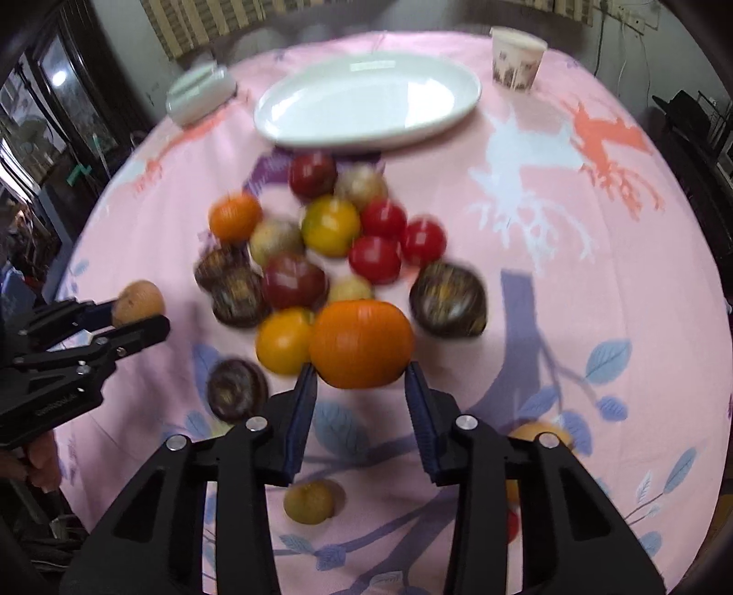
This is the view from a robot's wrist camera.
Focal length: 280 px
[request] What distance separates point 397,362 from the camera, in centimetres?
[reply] 11 cm.
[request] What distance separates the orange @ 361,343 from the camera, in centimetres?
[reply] 11 cm.
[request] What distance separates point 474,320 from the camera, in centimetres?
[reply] 14 cm.
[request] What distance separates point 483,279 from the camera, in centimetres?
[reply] 17 cm.
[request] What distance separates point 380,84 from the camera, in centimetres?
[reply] 29 cm.
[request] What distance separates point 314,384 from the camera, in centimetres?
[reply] 11 cm.
